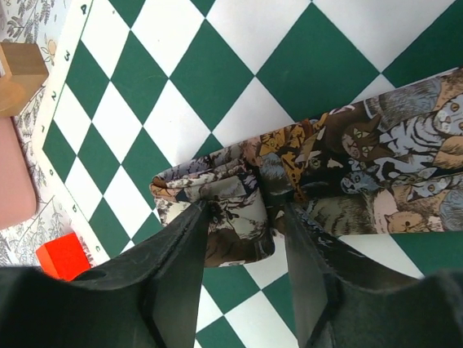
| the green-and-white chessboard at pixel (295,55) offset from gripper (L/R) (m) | 0.02 right |
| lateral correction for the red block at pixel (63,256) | left |
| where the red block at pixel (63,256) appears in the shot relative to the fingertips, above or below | below |
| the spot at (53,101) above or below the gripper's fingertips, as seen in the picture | above |
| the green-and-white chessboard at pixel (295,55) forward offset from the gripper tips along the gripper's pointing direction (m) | 0.04 |
